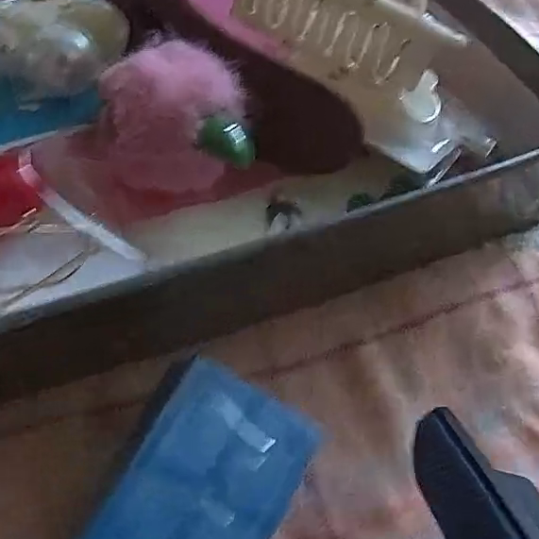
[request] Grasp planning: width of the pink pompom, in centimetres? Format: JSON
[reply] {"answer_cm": 3.3}
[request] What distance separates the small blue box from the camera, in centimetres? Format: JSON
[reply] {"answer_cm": 9.4}
